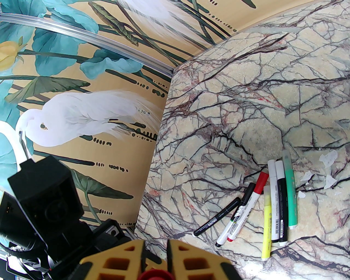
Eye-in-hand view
Q1. Give the depth of the spot at pixel x=157, y=220 relative to the camera.
A1. Roughly 54.4 centimetres from the viewpoint.

Q2. Give the depth of the red cap at x=154, y=274 relative to the camera.
A2. Roughly 6.2 centimetres from the viewpoint.

Q3. Give the depth of the spot at pixel x=44, y=46 relative to the camera.
A3. Roughly 57.0 centimetres from the viewpoint.

Q4. Give the depth of the spot at pixel x=124, y=85 relative to the camera.
A4. Roughly 73.3 centimetres from the viewpoint.

Q5. Give the depth of the spot at pixel x=196, y=242 relative to the camera.
A5. Roughly 37.2 centimetres from the viewpoint.

